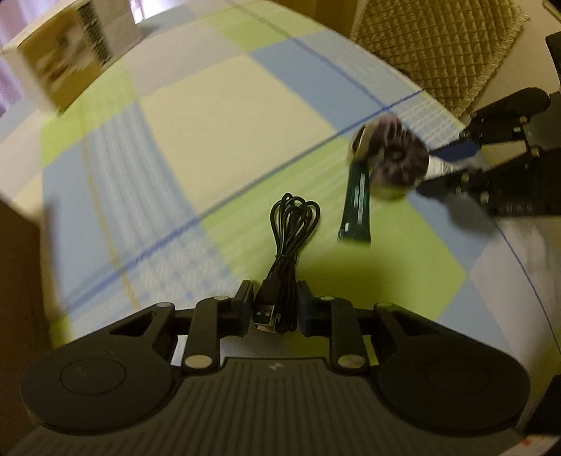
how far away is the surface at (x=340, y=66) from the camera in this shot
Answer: 27.4 centimetres.
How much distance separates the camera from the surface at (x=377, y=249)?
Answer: 18.5 centimetres.
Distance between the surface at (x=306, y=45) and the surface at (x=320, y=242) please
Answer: 27.5 centimetres.
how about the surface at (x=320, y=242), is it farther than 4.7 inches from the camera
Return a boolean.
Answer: True
